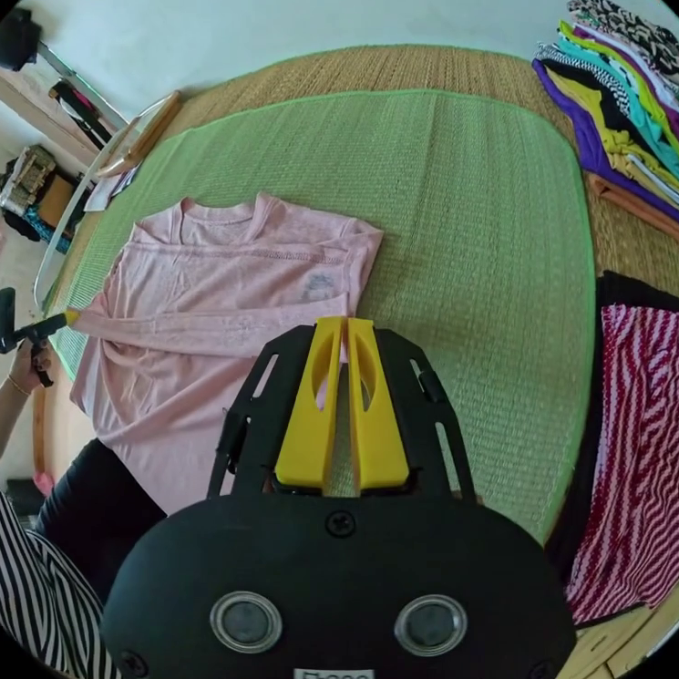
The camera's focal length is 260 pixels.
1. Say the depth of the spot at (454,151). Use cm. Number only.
36.1
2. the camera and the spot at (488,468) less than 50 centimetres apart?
Yep
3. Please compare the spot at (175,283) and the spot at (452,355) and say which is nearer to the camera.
spot at (452,355)
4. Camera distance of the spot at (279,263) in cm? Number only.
40.4
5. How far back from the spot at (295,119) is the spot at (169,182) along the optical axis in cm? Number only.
12.6
